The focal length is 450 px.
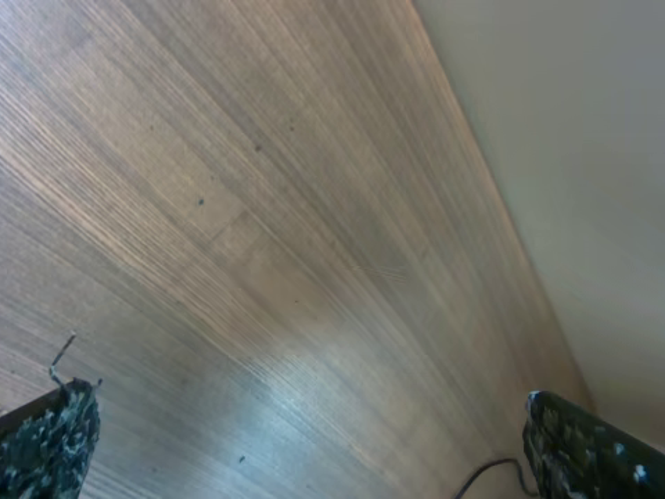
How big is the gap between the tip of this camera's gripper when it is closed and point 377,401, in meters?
0.457

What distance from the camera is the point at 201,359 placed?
377 mm

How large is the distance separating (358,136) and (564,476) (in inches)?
15.44

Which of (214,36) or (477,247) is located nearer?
(214,36)

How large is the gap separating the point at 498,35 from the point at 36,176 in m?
0.420

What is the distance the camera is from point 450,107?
1.722ft

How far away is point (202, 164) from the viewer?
35.2 centimetres

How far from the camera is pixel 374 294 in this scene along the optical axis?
49.4 centimetres

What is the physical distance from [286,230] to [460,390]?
37.8cm

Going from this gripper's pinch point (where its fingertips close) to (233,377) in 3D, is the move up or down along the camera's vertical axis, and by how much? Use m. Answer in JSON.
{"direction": "down", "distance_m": 0.081}

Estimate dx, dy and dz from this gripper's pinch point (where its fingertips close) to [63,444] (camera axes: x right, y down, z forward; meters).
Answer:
(-0.046, 0.002, -0.014)

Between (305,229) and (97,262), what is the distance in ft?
0.594

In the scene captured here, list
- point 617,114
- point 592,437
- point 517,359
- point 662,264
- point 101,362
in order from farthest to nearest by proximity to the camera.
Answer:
point 517,359 > point 662,264 > point 617,114 > point 101,362 > point 592,437

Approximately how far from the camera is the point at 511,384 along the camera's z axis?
717mm

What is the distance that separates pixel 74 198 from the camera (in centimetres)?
29.9

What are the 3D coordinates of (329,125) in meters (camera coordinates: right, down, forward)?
(-0.004, -0.116, 0.421)

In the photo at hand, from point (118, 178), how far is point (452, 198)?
14.97 inches

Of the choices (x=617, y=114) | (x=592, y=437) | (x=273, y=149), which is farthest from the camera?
(x=617, y=114)

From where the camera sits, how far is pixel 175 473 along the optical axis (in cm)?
37.8

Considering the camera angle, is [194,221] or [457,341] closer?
[194,221]

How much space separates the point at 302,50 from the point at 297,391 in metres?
0.321

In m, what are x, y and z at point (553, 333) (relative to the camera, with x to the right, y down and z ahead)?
(0.377, 0.144, 0.778)

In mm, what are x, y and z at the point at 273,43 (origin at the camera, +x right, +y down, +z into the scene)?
(-50, -172, 374)

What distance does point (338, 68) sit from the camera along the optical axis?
41.8cm

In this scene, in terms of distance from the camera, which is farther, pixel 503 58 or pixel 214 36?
pixel 503 58

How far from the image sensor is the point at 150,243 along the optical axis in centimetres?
33.5

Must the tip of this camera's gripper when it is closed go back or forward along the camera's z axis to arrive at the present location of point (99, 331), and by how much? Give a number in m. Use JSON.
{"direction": "forward", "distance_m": 0.226}
